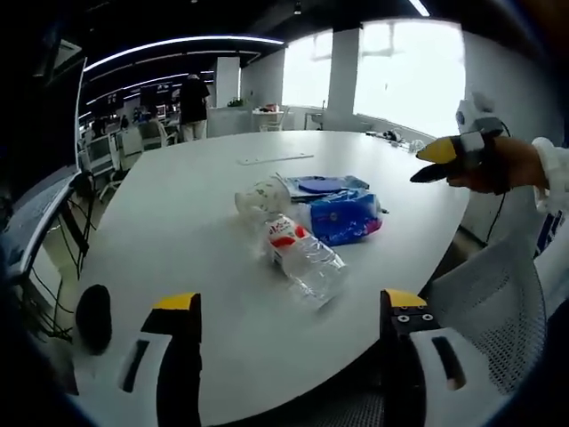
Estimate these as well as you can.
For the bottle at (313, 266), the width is six centimetres.
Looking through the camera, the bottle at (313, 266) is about twenty centimetres away.
